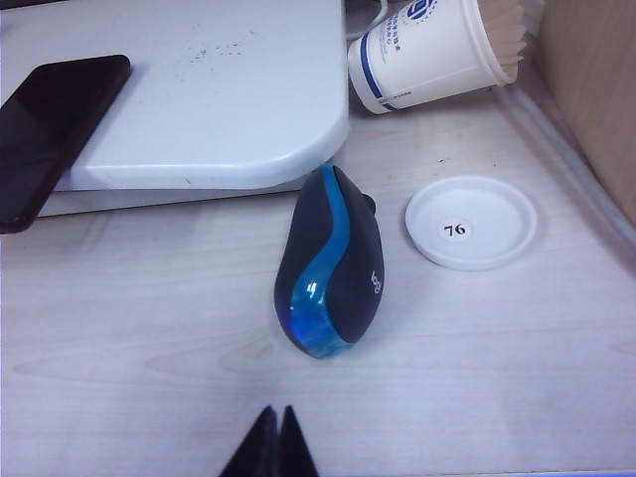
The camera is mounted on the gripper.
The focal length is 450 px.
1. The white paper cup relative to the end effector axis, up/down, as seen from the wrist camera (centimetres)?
3.3 up
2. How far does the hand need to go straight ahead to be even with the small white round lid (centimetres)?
15.8
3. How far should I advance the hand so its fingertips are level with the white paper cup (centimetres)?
22.7
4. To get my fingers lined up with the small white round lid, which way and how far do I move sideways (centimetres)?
8.8 to the right
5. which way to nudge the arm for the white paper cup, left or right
right
